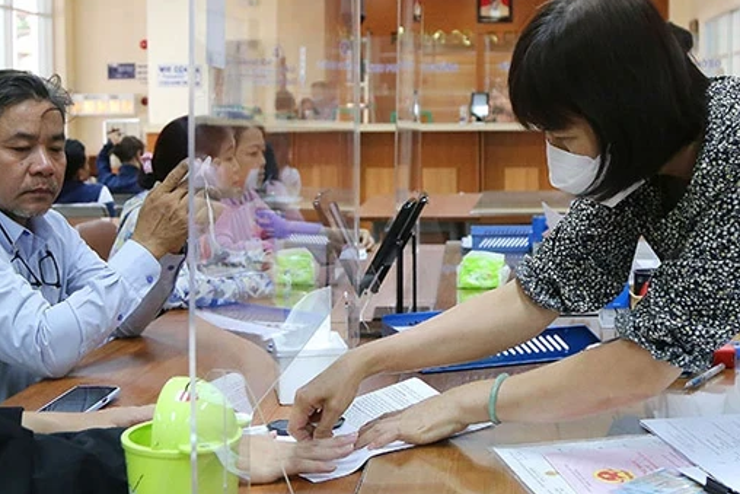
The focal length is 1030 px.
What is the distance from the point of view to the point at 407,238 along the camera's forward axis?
2265 millimetres

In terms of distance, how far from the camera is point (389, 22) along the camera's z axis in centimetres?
1309

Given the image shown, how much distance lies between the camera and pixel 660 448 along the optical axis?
1.37m

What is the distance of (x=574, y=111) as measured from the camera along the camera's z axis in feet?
4.04

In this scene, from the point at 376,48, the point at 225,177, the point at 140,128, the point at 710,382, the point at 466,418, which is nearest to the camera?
the point at 225,177

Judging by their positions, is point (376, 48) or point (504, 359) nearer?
point (504, 359)

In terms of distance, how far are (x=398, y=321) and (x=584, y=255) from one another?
59cm

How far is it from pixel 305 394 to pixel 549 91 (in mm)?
499

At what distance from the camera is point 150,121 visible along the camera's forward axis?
28.7 feet

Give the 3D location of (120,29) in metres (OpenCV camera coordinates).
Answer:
(-3.46, -3.01, 14.00)

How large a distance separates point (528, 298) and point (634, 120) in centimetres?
43

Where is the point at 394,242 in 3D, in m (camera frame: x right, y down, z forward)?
(0.05, -0.01, 2.09)

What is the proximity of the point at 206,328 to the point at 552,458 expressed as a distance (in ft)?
1.77

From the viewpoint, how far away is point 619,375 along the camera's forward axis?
1264 millimetres

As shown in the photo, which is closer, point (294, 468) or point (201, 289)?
point (201, 289)

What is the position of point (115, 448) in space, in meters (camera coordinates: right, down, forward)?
(-0.28, 0.22, 1.11)

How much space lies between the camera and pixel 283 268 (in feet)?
4.80

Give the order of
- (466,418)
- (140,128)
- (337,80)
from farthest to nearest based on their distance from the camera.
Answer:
(140,128), (337,80), (466,418)

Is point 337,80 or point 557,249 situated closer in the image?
point 557,249

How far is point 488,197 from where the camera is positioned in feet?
21.0

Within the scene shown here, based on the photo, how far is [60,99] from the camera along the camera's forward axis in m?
2.17

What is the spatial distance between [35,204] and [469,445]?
1.06 m

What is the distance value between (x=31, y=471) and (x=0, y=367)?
3.15 feet
